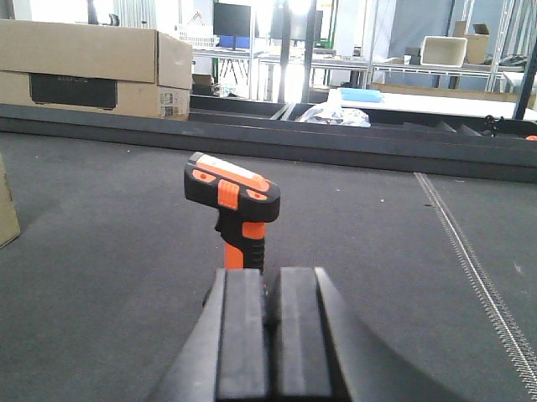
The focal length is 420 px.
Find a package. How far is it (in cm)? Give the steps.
Location: (118, 70)
Endpoints: (90, 110), (98, 26)
Size in pixels = sqrt((98 - 90)^2 + (110 - 26)^2) = 84 px
Actual size: about 21.6 cm
Distance = focal length * actual size / size in pixels = 420 * 21.6 / 84 = 108.0 cm
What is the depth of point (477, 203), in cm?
83.9
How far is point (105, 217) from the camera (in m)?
0.711
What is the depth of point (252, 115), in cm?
200.0
